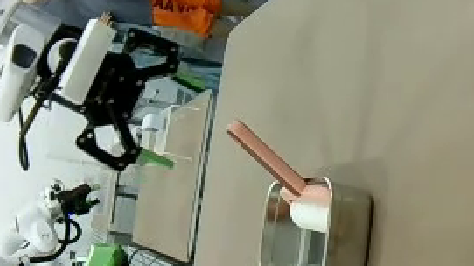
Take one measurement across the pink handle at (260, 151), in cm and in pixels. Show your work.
Real size ≈ 10.2 cm
Edge pixels: (232, 125), (301, 189)
Apparent size = √((301 - 232)² + (189 - 125)²) = 94 px
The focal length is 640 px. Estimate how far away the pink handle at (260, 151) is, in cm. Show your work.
Distance = focal length · real size / apparent size = 640 · 10.2 / 94 = 69.4 cm
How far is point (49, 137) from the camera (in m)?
4.537
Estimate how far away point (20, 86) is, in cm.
54.6
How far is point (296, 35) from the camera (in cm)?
97.9
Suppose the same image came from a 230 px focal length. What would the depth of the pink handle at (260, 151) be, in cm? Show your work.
Distance = focal length · real size / apparent size = 230 · 10.2 / 94 = 25.0 cm
